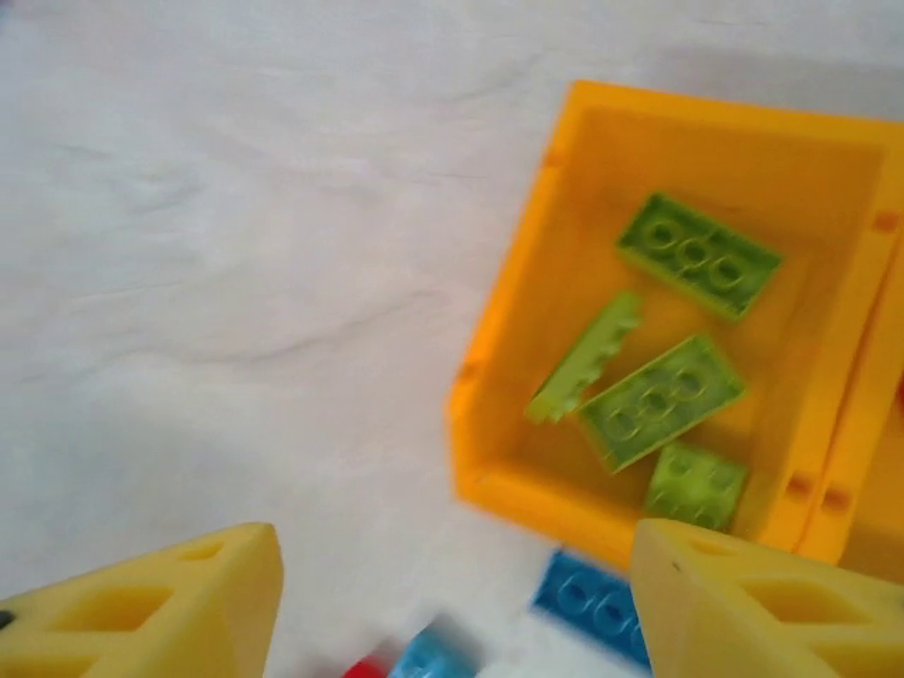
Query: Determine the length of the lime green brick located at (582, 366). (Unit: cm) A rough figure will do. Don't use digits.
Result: seven centimetres
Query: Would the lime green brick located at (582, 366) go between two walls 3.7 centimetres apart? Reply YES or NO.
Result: YES
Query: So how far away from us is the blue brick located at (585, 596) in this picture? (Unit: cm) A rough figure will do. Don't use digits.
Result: twenty-three centimetres
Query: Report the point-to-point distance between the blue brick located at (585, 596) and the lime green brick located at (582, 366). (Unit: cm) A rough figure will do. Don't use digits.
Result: ten centimetres
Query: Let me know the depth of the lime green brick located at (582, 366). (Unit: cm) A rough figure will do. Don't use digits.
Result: twenty-five centimetres
